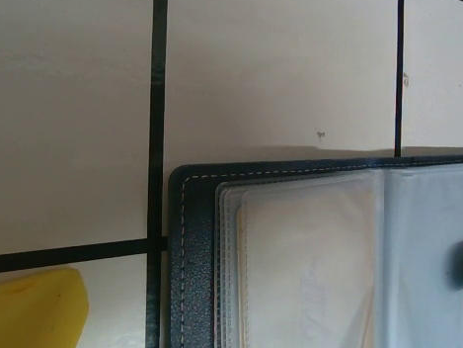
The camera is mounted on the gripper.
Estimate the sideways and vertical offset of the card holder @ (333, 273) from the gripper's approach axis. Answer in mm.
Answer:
To center the card holder @ (333, 273) on the tool axis, the gripper moves 19 millimetres right and 22 millimetres down.
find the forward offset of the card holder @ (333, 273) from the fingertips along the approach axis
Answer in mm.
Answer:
28 millimetres in the pointing direction.
